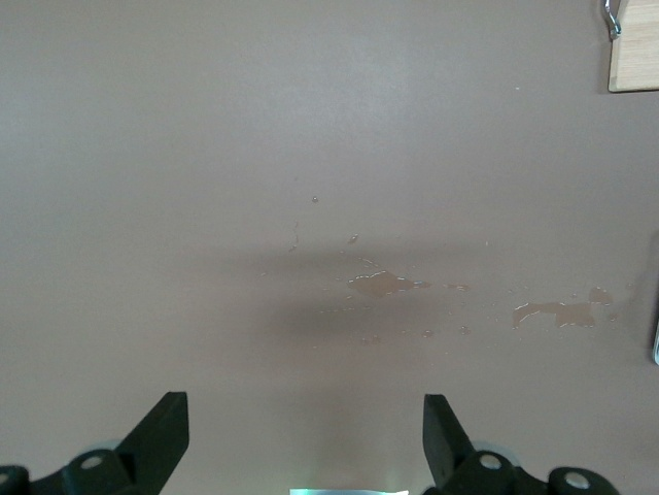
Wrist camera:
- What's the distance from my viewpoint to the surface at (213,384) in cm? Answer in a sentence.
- It's 61.8 centimetres away.
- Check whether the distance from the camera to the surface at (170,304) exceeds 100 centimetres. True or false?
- False
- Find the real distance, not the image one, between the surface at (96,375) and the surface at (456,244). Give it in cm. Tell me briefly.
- Estimated: 58.7 centimetres.
